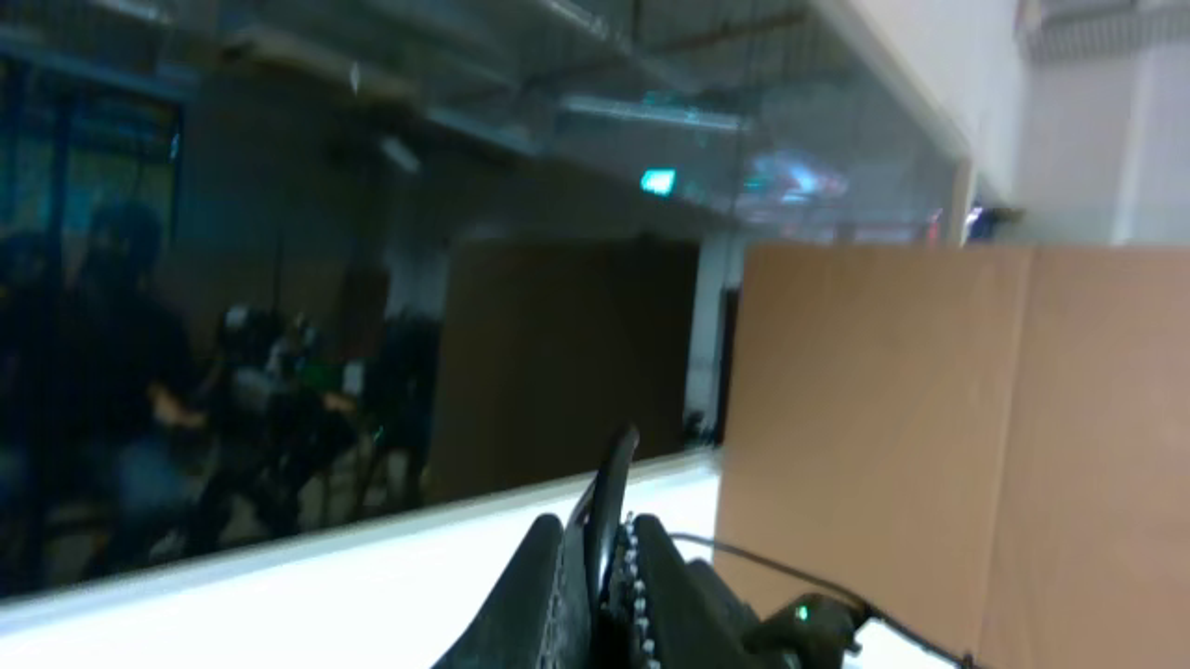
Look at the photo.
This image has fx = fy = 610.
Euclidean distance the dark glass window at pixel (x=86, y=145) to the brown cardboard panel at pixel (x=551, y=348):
20.3in.
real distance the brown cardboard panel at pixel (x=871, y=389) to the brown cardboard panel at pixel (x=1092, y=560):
13.0in.
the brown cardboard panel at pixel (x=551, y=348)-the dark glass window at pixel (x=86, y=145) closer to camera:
The dark glass window.
